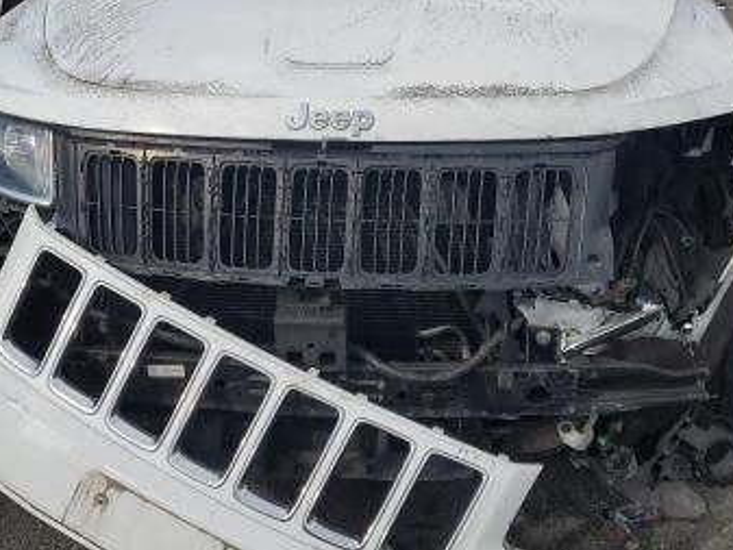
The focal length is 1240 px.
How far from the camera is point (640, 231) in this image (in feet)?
9.12

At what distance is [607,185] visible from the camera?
2.55 meters

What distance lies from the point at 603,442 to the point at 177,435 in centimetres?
92

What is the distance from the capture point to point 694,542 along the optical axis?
11.0ft

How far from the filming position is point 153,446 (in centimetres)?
235

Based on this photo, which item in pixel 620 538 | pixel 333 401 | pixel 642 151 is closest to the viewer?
pixel 333 401

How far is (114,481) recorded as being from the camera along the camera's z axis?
2.36 meters

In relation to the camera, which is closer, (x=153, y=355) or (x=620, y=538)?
(x=153, y=355)

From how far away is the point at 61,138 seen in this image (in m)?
2.59

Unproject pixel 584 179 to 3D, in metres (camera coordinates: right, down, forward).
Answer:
(0.44, -0.19, 2.50)

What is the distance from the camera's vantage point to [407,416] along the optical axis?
249cm

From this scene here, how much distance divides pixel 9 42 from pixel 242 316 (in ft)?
3.33

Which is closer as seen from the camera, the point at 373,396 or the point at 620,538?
the point at 373,396

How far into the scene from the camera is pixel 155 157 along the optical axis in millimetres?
2503

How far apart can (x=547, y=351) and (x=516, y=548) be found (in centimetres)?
42

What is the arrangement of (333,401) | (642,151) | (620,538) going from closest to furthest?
1. (333,401)
2. (642,151)
3. (620,538)

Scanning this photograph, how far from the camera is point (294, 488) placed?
94.6 inches

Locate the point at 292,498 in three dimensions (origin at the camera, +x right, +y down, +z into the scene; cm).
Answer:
(-14, 42, 238)

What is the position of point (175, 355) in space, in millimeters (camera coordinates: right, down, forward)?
(-383, 160, 2486)

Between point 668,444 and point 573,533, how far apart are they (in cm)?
61

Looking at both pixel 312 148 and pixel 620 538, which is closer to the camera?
pixel 312 148

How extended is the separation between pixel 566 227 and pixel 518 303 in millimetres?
187

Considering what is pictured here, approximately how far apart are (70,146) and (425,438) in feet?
3.17
